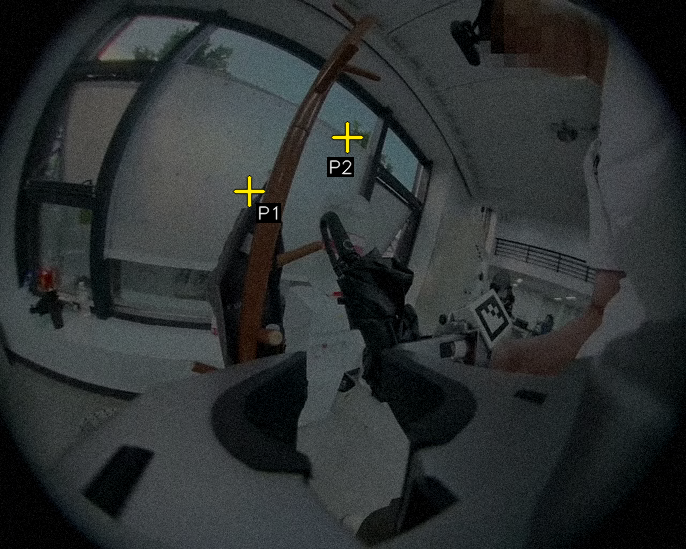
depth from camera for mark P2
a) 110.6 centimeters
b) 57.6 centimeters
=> a)
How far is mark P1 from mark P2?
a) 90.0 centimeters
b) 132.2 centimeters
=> a)
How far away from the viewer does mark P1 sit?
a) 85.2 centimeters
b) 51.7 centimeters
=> a)
